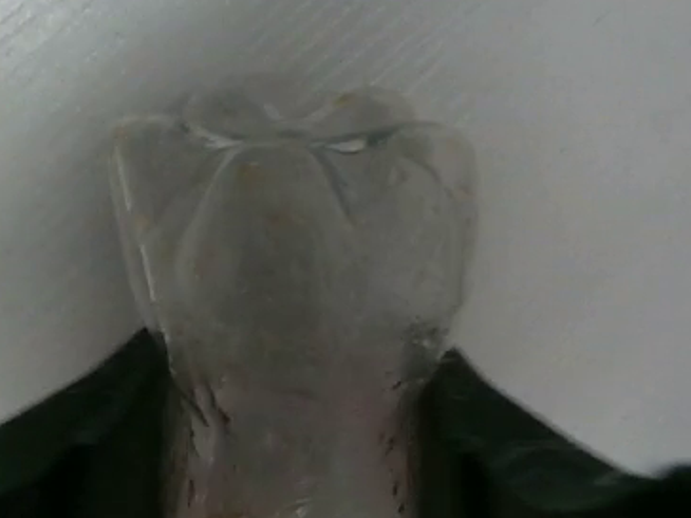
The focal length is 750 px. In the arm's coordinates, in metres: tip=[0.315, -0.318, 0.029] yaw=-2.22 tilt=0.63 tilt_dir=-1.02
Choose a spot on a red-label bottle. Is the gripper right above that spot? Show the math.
Red-label bottle: at (295, 236)
Spot straight below the gripper: (298, 335)
Gap right in the image ~ -0.004 m
Gap up in the image ~ 0.027 m
Image right, in the arm's axes = (cos(yaw), sin(yaw)) = (cos(-2.22), sin(-2.22)) = (-0.605, -0.797)
Image up, in the arm's axes = (-sin(yaw), cos(yaw)) = (0.797, -0.605)
Move = gap right * image right + gap up * image up = -0.004 * (-0.605, -0.797) + 0.027 * (0.797, -0.605) = (0.024, -0.013) m
Target = tip + move = (0.315, -0.318) + (0.024, -0.013) = (0.339, -0.331) m
Distance to move = sqrt(0.024**2 + (-0.013)**2) = 0.027 m
Lined up (within 0.02 m)? 0.027 >= 0.02, so no
